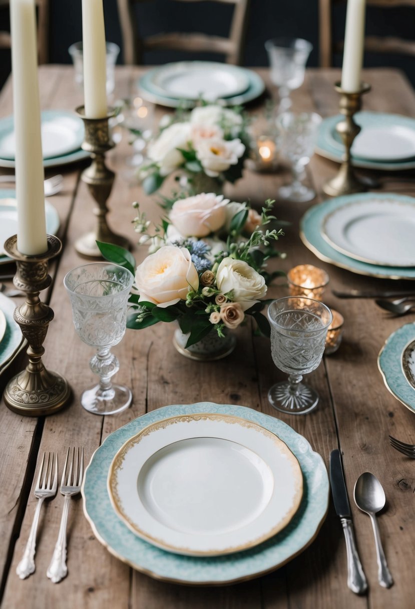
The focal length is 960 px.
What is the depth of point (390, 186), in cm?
194.2
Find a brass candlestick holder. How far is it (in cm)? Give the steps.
Pixel: (98, 184)
Edges: (96, 118), (99, 257)
Span in the image = sqrt((99 - 96)^2 + (257 - 118)^2) = 139 px
Physical span: about 23.3 cm
Depth = focal length * physical span / span in the image = 960 * 23.3 / 139 = 160.9 cm
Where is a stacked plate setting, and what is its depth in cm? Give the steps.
Pixel: (206, 493)
Edges: (82, 493), (327, 493)
Span in the image = 327 - 82 = 245 px
Physical span: about 29.0 cm
Depth = focal length * physical span / span in the image = 960 * 29.0 / 245 = 113.6 cm
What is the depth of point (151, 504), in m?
1.132
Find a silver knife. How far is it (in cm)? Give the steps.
Pixel: (346, 524)
Edges: (332, 450), (359, 593)
Span in the image = sqrt((359 - 332)^2 + (593 - 450)^2) = 146 px
Physical span: about 17.2 cm
Depth = focal length * physical span / span in the image = 960 * 17.2 / 146 = 113.1 cm
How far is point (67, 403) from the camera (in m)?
1.310
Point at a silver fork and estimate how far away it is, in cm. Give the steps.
Pixel: (68, 492)
Edges: (55, 582), (78, 448)
Span in the image = sqrt((78 - 55)^2 + (582 - 448)^2) = 136 px
Physical span: about 16.2 cm
Depth = focal length * physical span / span in the image = 960 * 16.2 / 136 = 114.4 cm
